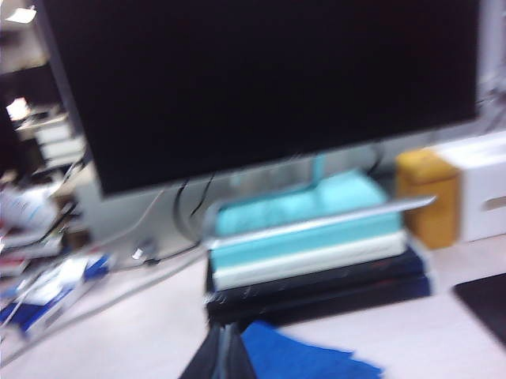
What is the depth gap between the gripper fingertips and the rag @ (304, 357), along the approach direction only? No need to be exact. Roughly 18 centimeters ahead of the tips.
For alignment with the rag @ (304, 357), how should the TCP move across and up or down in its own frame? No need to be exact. Move the gripper 6 centimeters to the right and 29 centimeters down.
